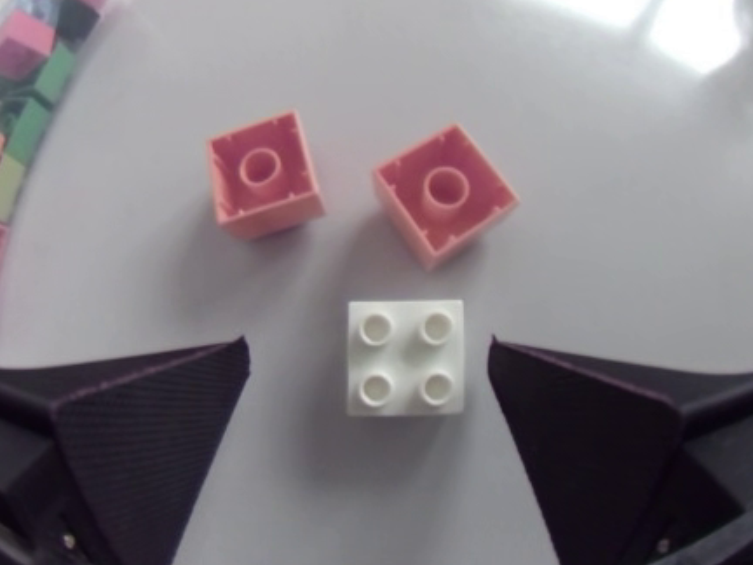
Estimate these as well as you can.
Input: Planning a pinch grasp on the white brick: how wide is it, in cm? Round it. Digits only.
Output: 3
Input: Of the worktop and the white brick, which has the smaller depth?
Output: white brick
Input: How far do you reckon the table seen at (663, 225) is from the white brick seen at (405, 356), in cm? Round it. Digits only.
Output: 12
